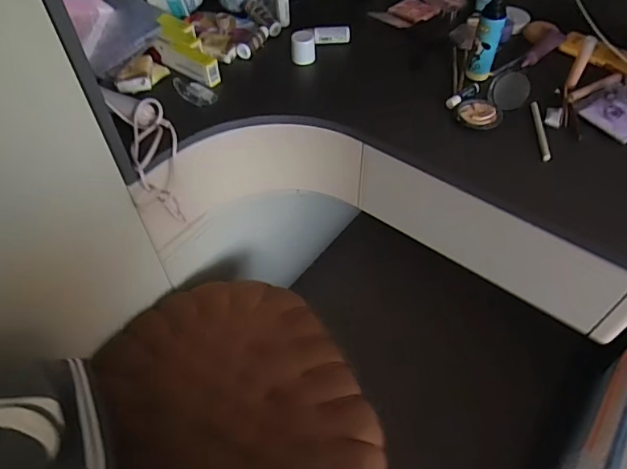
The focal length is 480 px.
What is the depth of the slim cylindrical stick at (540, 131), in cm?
74.0
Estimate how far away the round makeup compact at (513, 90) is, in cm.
76.0
